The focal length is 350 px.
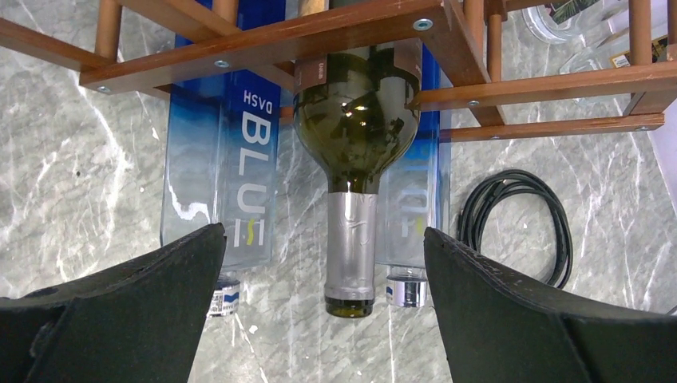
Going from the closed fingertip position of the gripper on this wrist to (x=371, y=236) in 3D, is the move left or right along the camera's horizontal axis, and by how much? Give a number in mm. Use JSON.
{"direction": "right", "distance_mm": 25}

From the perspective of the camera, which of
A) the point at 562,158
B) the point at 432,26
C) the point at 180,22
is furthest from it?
the point at 562,158

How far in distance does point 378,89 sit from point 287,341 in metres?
0.258

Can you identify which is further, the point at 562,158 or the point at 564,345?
the point at 562,158

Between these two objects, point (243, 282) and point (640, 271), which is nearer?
point (243, 282)

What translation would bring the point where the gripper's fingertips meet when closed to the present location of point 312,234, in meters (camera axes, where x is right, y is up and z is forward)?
(-0.019, -0.024, 0.195)

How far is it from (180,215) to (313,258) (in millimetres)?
145

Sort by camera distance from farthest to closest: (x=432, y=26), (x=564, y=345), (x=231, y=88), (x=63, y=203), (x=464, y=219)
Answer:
(x=464, y=219) > (x=63, y=203) > (x=231, y=88) > (x=432, y=26) > (x=564, y=345)

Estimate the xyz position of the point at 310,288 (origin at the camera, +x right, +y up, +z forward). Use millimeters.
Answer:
(-26, -94, 341)

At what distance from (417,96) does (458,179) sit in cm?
22.7

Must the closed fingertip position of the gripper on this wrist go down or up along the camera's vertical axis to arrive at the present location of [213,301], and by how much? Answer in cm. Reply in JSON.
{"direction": "down", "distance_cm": 5.6}

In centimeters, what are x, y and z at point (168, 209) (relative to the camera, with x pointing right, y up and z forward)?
(-11.8, -1.1, 23.9)

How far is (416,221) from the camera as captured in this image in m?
0.309

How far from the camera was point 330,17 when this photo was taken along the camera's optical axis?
14.0cm

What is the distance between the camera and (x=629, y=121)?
10.21 inches

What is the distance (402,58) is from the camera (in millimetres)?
180

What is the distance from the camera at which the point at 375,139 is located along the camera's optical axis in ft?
0.607

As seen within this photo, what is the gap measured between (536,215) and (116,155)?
1.511 ft

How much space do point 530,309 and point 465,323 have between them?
0.119ft

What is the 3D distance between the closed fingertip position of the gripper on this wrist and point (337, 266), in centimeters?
4.4

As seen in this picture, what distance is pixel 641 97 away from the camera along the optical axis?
0.226 metres

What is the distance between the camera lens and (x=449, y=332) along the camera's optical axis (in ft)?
0.376

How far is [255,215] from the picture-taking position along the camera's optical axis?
0.245 m

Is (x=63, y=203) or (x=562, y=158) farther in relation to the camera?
(x=562, y=158)

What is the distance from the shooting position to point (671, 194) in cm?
49.6

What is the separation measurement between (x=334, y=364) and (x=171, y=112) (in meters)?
0.275

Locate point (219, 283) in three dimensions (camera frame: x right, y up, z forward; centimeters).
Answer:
(-8.2, -6.3, 23.9)
